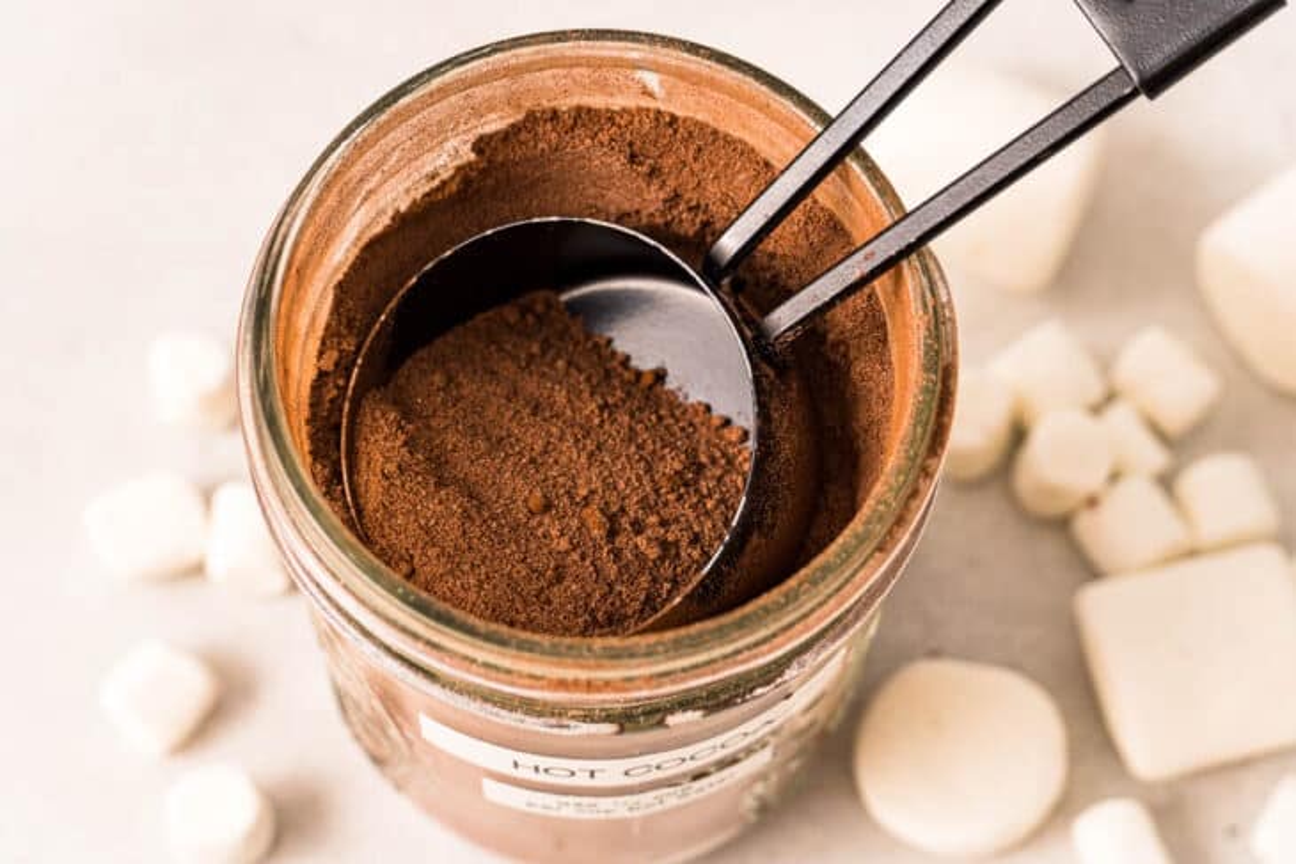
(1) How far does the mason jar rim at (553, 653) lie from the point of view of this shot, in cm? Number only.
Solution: 29.7
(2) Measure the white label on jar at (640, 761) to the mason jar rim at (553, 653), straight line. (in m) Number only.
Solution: 0.037
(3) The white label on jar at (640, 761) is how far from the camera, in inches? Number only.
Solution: 12.9
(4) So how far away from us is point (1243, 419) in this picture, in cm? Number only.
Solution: 42.7
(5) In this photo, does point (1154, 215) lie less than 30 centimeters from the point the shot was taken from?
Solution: no
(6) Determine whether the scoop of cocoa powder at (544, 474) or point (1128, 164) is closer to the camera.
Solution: scoop of cocoa powder at (544, 474)
